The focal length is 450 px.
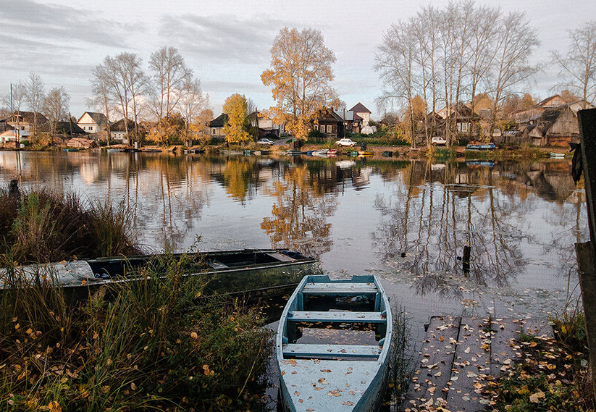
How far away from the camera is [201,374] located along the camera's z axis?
206 inches

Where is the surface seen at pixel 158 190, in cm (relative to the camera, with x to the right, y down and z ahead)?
(-807, -89, 2629)

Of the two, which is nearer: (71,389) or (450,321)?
(71,389)

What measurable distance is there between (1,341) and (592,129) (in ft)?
21.1

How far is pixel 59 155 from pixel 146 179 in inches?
1518

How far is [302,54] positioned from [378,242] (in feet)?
162

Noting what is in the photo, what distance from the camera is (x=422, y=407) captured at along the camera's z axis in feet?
16.8

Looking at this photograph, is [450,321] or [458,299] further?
[458,299]

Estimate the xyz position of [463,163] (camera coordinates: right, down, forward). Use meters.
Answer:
(17.63, -4.51, 47.22)

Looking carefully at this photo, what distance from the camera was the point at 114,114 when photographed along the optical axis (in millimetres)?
79950

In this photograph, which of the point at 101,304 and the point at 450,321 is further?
the point at 450,321

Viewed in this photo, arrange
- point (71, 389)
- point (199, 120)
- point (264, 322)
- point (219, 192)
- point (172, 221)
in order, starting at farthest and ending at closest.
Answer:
point (199, 120), point (219, 192), point (172, 221), point (264, 322), point (71, 389)

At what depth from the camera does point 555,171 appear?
39.8 meters

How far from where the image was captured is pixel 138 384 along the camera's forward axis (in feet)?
16.3

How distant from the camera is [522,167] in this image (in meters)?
43.1

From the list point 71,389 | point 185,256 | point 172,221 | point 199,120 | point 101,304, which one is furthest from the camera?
point 199,120

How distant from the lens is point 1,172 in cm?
3324

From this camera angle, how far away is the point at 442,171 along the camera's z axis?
39294 mm

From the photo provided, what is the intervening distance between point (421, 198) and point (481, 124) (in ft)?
135

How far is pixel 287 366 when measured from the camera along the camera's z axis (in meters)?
5.07

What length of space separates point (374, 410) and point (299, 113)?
2279 inches

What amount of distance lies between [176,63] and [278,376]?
75.7 m

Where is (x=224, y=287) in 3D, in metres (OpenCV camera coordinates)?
(-1.37, 1.52, 8.31)
